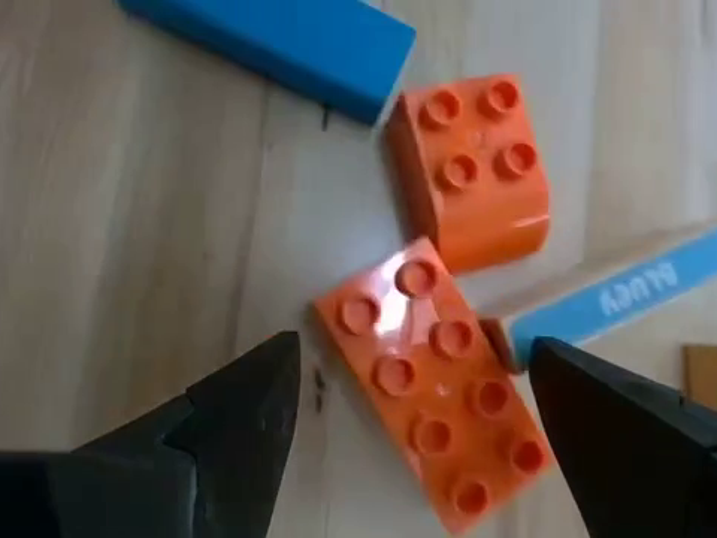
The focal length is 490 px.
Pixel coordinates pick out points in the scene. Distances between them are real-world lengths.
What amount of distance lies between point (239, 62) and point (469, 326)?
8.9cm

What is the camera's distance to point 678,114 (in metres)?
0.152

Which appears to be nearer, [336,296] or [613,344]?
[336,296]

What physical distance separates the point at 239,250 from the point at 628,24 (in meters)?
0.141

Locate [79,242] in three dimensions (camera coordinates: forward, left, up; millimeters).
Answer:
(119, 67, 6)

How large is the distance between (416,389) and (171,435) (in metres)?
0.057

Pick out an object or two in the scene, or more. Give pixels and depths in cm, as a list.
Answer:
- long orange studded brick (436, 390): 10.9 cm
- square orange brick (471, 169): 11.6 cm
- small tan block (705, 372): 13.5 cm

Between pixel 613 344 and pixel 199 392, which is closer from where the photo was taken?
pixel 199 392

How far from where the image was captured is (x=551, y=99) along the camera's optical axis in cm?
14.5

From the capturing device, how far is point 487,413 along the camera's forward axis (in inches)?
4.23

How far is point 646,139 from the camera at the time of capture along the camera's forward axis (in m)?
0.149

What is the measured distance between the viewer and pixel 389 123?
0.132m

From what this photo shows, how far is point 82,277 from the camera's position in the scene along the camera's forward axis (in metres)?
0.118

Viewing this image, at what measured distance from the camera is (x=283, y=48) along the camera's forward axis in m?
0.118

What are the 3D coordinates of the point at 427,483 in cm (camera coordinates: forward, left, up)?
(10.7, -1.6, -4.8)

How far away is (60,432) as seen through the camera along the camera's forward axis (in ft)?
0.372

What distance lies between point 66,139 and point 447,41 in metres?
0.106

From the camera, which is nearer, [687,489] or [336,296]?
[687,489]
